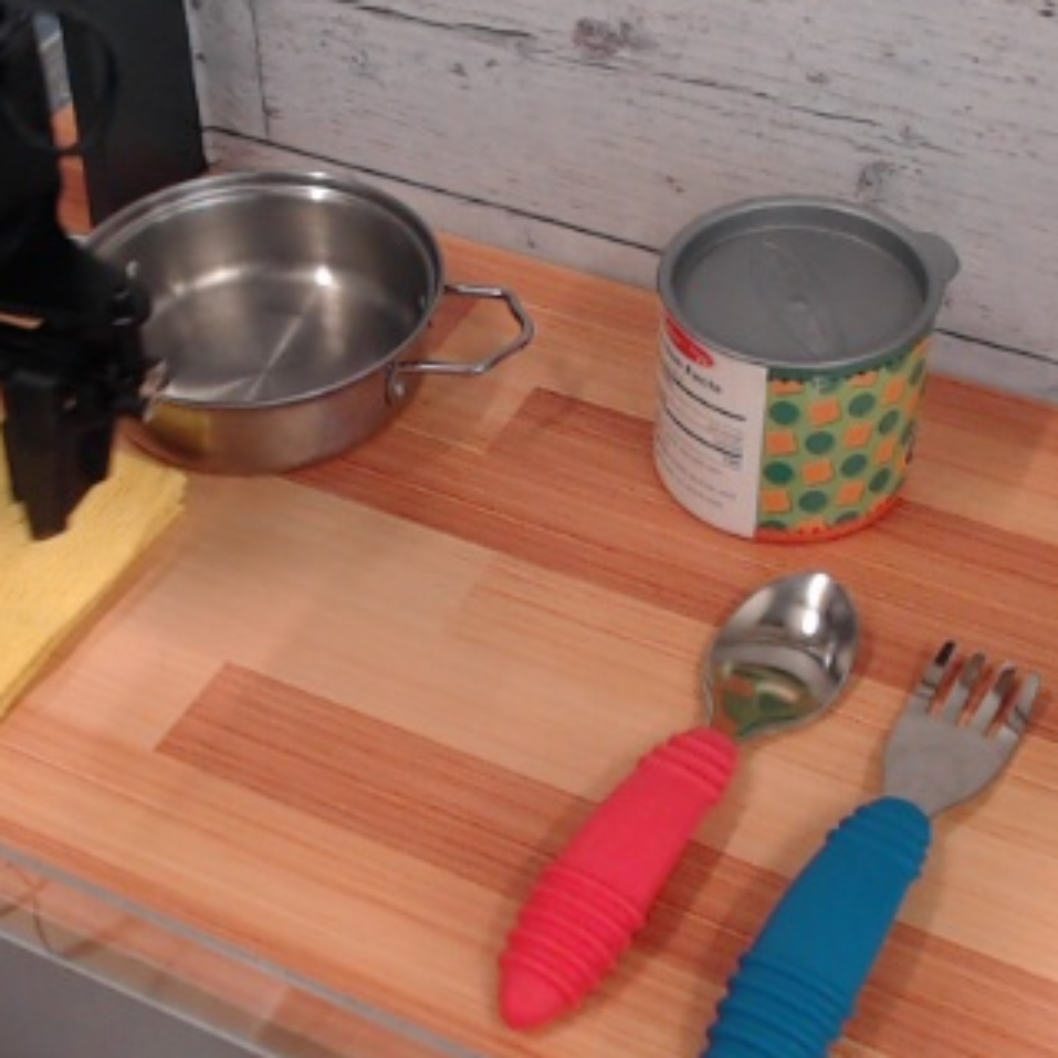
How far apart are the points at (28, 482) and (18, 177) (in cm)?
6.7
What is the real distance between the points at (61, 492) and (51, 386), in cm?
3.3
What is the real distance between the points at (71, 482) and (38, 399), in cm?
2.6
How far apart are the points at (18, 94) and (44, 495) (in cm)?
8.8
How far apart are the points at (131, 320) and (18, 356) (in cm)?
3.3
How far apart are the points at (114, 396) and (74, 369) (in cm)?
1.0
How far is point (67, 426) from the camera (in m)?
0.434
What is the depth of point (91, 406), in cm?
44.3
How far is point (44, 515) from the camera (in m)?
0.458
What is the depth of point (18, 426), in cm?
43.7
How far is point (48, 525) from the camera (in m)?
0.461
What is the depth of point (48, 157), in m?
0.441
